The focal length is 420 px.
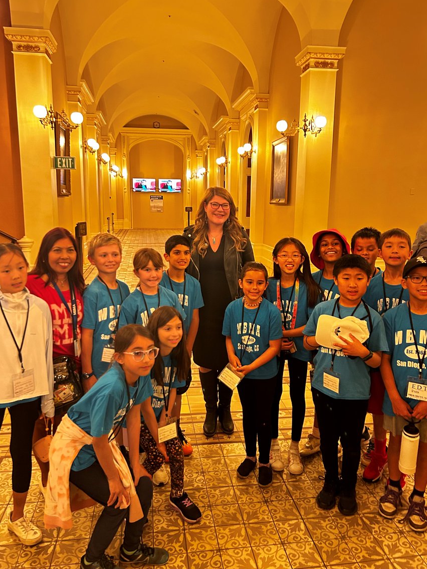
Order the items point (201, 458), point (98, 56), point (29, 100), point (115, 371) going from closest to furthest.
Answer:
point (115, 371) < point (201, 458) < point (29, 100) < point (98, 56)

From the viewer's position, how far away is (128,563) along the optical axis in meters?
2.20

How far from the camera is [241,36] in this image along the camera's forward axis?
9694 millimetres

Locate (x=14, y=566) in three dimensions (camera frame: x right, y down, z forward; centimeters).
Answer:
(-103, 147, 220)

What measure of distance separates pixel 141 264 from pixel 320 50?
6.37 m

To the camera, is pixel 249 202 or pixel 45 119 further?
pixel 249 202

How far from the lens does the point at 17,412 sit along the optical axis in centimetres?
223

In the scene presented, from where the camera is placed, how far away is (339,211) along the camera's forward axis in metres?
7.76

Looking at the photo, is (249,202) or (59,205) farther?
(249,202)

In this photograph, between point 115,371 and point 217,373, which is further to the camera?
point 217,373

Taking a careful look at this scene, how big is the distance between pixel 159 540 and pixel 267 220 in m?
8.97

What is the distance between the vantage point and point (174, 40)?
40.0 feet

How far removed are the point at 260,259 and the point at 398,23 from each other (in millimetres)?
5787

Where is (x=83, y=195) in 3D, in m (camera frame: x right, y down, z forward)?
(-3.43, -2.36, 11.02)

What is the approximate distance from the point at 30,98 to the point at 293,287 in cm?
621

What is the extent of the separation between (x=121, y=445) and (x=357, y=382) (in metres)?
1.44

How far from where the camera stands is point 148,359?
1968 millimetres

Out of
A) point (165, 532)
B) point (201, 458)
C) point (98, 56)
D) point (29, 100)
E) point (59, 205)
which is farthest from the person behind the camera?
point (98, 56)

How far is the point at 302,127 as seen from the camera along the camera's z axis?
7.40m

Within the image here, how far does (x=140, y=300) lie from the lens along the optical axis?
2605 millimetres

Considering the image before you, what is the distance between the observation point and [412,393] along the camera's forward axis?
235cm

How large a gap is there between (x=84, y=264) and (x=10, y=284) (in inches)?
378

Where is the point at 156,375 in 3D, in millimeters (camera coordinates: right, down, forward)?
(-329, 526, 2429)
